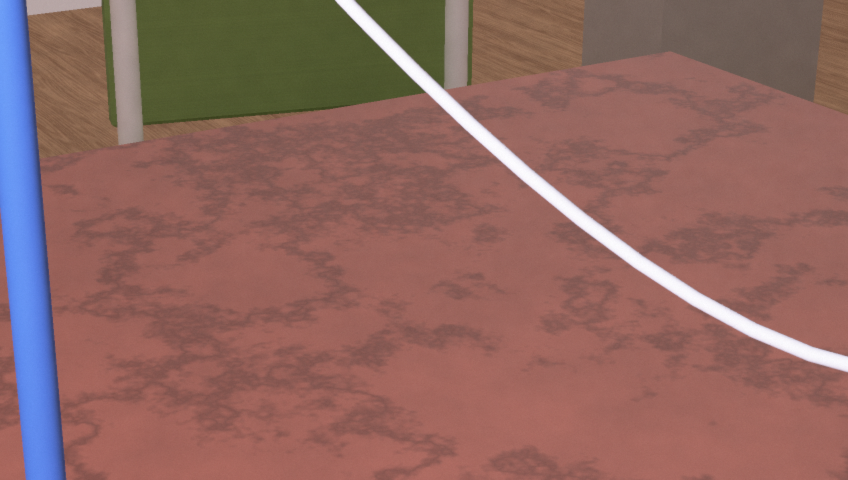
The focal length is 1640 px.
Input: Answer this for the image: the surface at (27, 62) closer to the camera than the surface at (707, 106)?
Output: yes
Input: Checking: how far is the surface at (31, 248) from my camera right now?
Output: 19.2 inches
Input: Okay, the surface at (41, 64) versus the surface at (213, 24): which one's closer to the camera?
Output: the surface at (213, 24)
